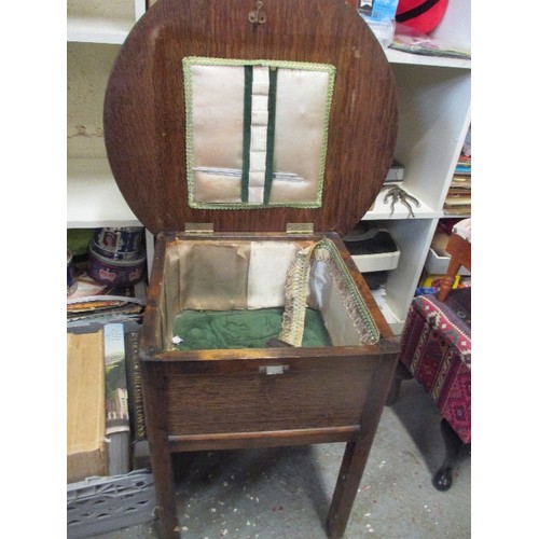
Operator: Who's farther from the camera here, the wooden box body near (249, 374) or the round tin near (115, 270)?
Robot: the round tin
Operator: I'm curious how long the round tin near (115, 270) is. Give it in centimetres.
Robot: 11.8 centimeters
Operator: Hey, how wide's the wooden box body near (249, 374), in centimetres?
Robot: 35.5 centimeters
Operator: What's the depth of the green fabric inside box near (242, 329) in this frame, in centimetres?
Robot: 110.8 centimeters
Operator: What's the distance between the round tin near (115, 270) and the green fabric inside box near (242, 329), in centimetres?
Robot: 36.9 centimeters
